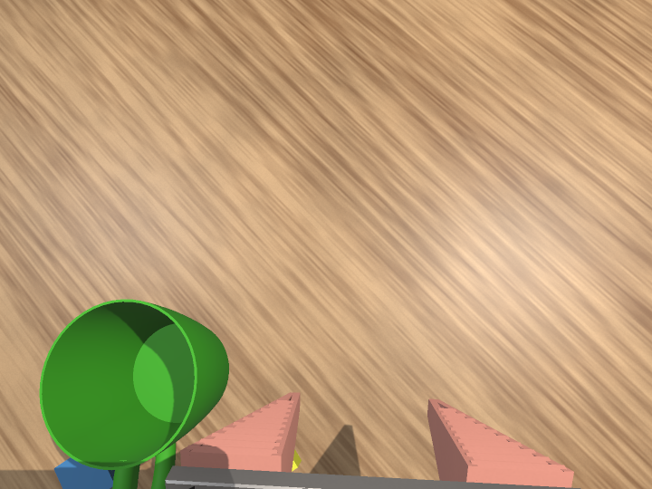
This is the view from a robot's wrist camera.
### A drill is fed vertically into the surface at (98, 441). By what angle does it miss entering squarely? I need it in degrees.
86°

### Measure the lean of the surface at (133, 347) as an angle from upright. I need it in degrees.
9°

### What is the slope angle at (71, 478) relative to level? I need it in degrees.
0°

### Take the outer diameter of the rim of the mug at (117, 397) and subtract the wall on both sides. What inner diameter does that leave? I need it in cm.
6.8 centimeters

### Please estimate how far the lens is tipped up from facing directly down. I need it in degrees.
13°

